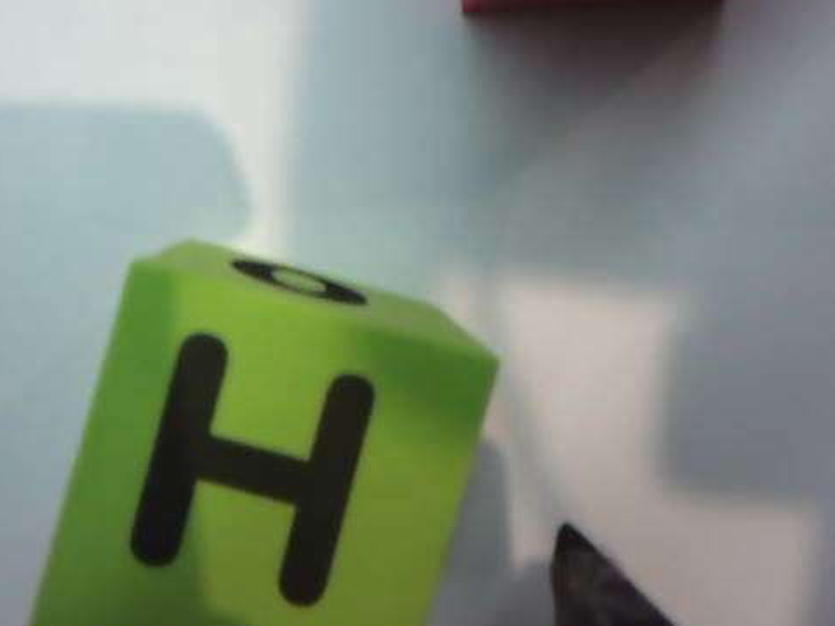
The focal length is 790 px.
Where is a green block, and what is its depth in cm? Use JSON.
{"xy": [279, 444], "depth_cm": 10.3}
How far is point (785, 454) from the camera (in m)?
0.155
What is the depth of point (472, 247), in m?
0.153
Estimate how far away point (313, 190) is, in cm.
15.2
